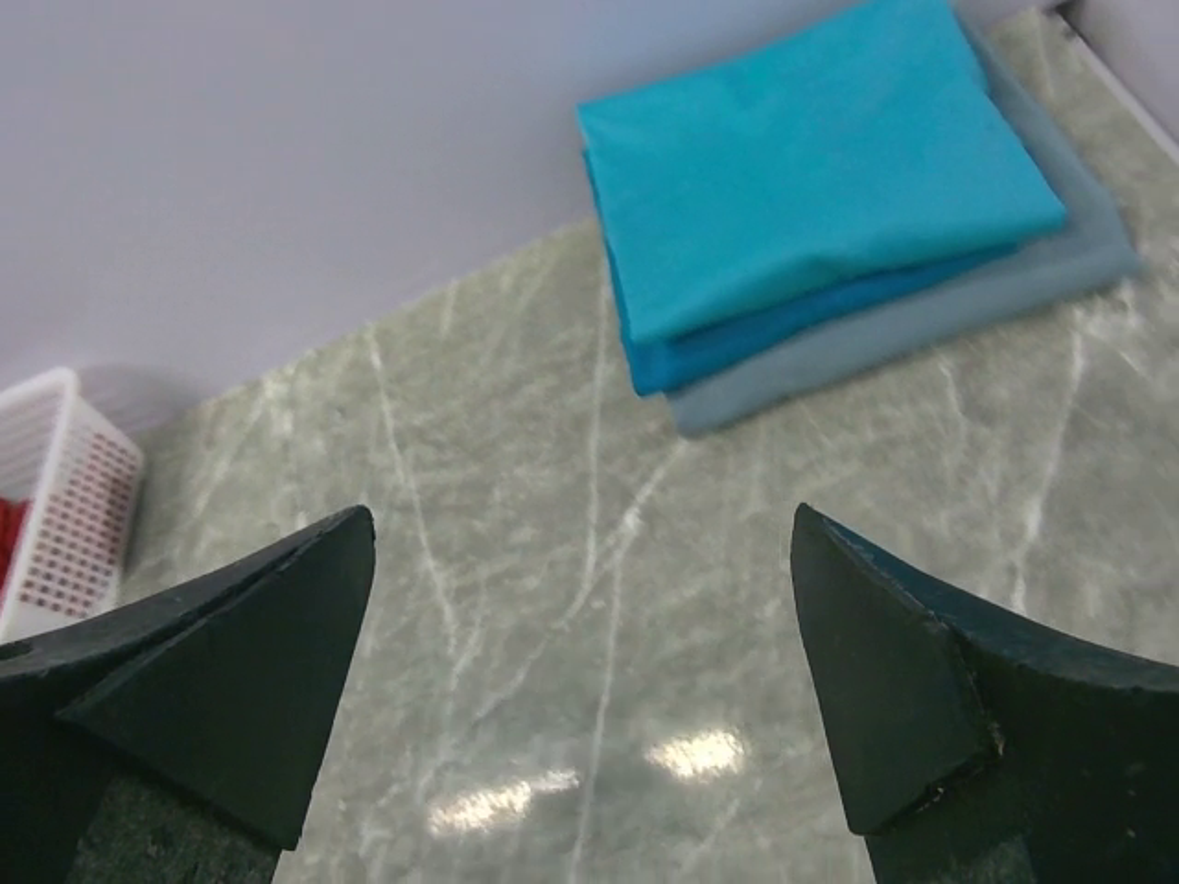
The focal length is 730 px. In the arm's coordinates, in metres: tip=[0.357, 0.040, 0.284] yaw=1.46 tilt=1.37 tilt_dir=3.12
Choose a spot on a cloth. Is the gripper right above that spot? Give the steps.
Cloth: at (844, 151)
Going straight down, the gripper lands at: (821, 696)
Error right in the picture ≈ 0.065 m
Error up in the picture ≈ 0.272 m
Picture right, in the arm's axes = (cos(yaw), sin(yaw)) = (cos(1.46), sin(1.46)) = (0.111, 0.994)
Picture up, in the arm's axes = (-sin(yaw), cos(yaw)) = (-0.994, 0.111)
Move = error right * picture right + error up * picture up = 0.065 * (0.111, 0.994) + 0.272 * (-0.994, 0.111) = (-0.263, 0.095) m
Target = tip + move = (0.357, 0.040) + (-0.263, 0.095) = (0.094, 0.135) m
Distance to move = sqrt((-0.263)^2 + 0.095^2) = 0.280 m
Lined up (within 0.02 m)? 0.280 >= 0.02, so no
